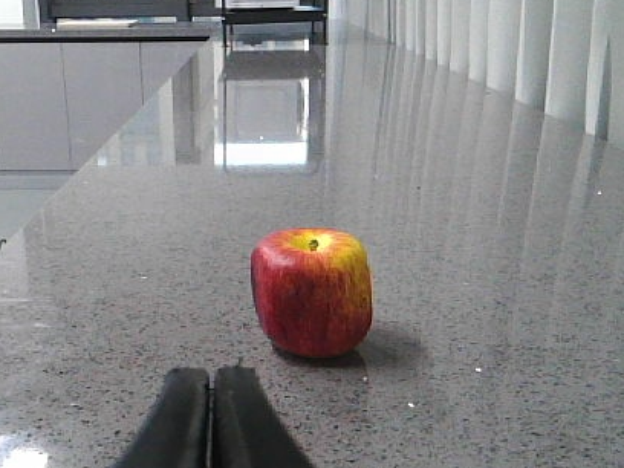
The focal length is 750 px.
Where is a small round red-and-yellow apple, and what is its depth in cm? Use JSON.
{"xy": [311, 273], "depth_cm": 40.6}
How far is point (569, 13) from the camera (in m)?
1.11
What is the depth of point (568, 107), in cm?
115.6
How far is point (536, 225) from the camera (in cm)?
66.3
